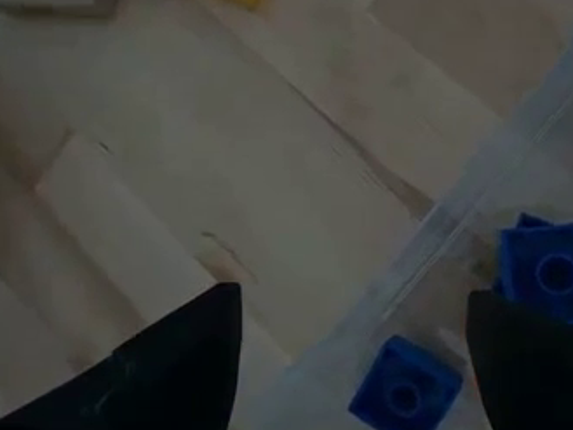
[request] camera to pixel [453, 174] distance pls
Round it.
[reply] 0.23m
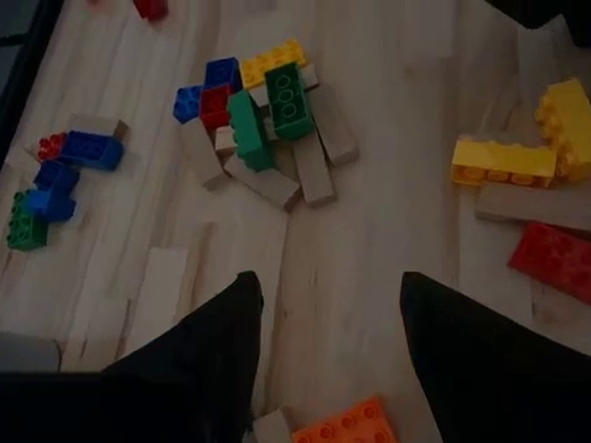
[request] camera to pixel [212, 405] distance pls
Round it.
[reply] 0.06m
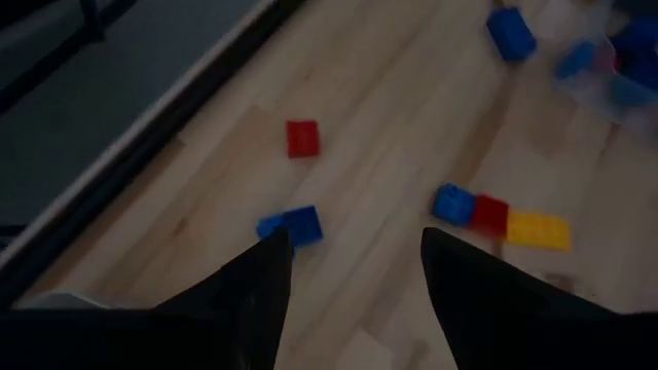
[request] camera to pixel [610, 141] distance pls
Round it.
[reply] 0.39m
